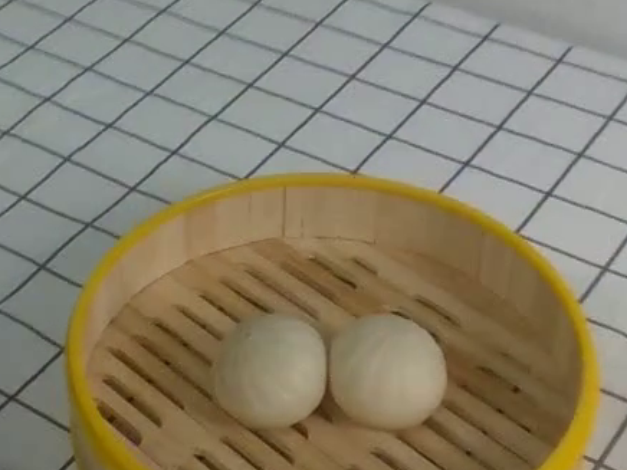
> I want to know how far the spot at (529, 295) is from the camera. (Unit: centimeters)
59.9 cm
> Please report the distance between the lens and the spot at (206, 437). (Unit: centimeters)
55.7 cm
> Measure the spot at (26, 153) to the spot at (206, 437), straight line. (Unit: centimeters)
27.1 cm
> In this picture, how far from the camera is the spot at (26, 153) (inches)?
29.8 in
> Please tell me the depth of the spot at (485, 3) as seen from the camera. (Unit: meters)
0.880 m
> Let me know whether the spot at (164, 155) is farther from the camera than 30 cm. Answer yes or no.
yes
